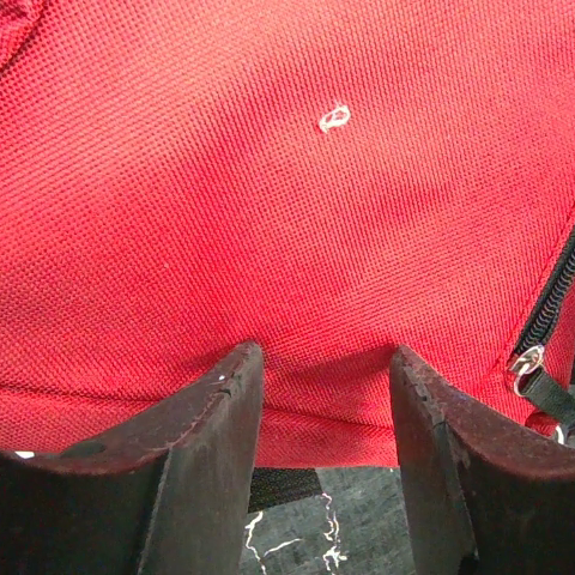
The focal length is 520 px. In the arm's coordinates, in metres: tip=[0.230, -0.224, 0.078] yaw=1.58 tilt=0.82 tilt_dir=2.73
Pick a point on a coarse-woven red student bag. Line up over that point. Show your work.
Coarse-woven red student bag: pixel (314, 176)
Spot straight below the gripper: (323, 353)
Gap right in the image ≈ -0.008 m
Gap up in the image ≈ 0.049 m
Image right, in the arm's axes = (cos(yaw), sin(yaw)) = (cos(1.58), sin(1.58)) = (-0.009, 1.000)
Image up, in the arm's axes = (-sin(yaw), cos(yaw)) = (-1.000, -0.009)
Move = gap right × image right + gap up × image up = -0.008 × (-0.009, 1.000) + 0.049 × (-1.000, -0.009) = (-0.049, -0.008) m
New position = tip + move = (0.230, -0.224) + (-0.049, -0.008) = (0.181, -0.232) m
Distance to move = √((-0.049)² + (-0.008)²) = 0.050 m
Lined up before the move (within 0.02 m)? 0.050 ≥ 0.02, so no
